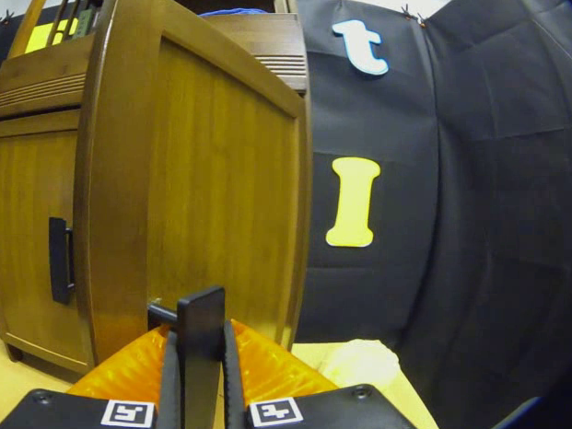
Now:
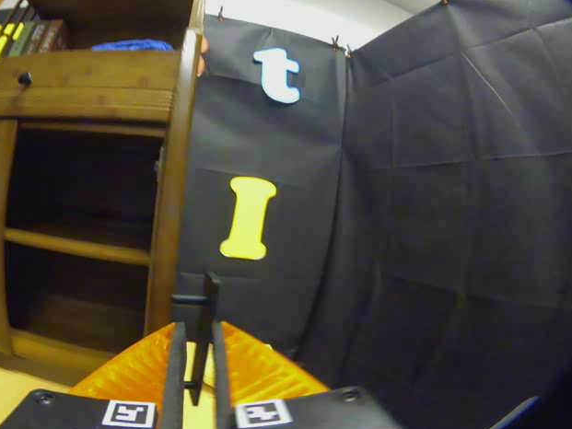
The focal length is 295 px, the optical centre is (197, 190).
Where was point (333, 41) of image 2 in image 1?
[404, 10]
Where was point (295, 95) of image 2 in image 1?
[383, 66]
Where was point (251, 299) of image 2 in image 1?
[357, 291]
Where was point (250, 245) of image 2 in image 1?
[357, 231]
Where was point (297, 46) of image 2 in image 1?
[372, 17]
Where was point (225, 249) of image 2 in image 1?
[331, 238]
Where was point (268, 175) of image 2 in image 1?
[371, 153]
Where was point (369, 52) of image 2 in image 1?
[443, 20]
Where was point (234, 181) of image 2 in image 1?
[337, 163]
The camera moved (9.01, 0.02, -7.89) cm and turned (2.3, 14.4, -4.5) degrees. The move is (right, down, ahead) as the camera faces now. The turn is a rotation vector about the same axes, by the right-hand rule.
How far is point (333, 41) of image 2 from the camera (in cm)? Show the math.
In image 1: (404, 10)
Lens distortion: too large to triangulate
Depth by eye ≈ 115.7 cm
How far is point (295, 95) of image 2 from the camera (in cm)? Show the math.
In image 1: (383, 66)
Lens distortion: too large to triangulate
Depth by eye ≈ 106.7 cm
